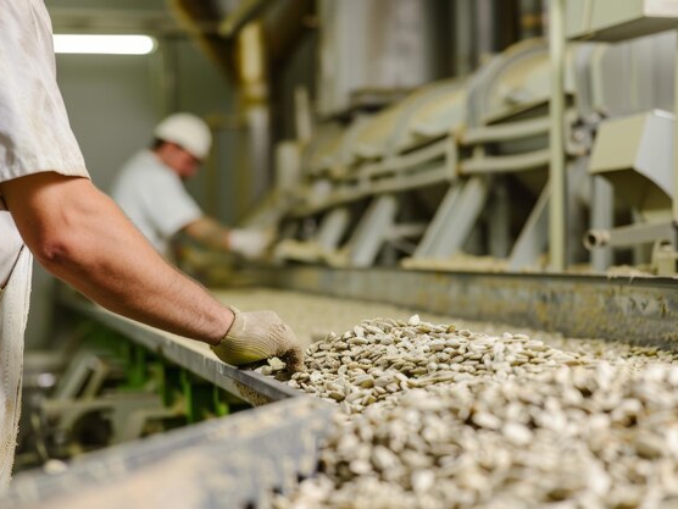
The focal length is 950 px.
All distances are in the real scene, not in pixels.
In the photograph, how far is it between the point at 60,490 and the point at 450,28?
595 centimetres

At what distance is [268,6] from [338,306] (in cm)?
382

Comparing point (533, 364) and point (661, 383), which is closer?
point (661, 383)

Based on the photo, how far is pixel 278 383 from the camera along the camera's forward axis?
1.67m

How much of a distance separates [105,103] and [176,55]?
84 centimetres

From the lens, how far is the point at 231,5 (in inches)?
300

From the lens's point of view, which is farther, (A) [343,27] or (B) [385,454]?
(A) [343,27]

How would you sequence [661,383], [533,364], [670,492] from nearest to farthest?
[670,492] → [661,383] → [533,364]

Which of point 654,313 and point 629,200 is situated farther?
point 629,200

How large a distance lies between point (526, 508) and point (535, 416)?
0.23 m

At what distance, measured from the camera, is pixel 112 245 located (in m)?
1.56

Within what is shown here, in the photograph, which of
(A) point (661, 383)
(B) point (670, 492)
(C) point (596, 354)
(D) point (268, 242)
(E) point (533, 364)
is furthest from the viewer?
(D) point (268, 242)

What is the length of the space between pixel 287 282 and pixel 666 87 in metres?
3.04

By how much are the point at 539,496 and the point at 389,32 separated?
5593 mm

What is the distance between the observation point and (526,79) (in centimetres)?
393

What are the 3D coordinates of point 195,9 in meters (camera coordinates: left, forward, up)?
(1.14, 7.58, 1.96)

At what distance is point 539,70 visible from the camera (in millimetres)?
3884

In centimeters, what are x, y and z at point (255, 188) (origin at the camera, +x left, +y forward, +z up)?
(69, 786, 54)

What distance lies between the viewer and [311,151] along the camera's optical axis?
6791mm

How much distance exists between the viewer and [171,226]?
578 centimetres

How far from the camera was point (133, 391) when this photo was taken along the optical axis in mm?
4890

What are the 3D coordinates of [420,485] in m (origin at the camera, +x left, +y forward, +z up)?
(-0.09, 1.09, -0.26)

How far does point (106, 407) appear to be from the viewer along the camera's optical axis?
170 inches
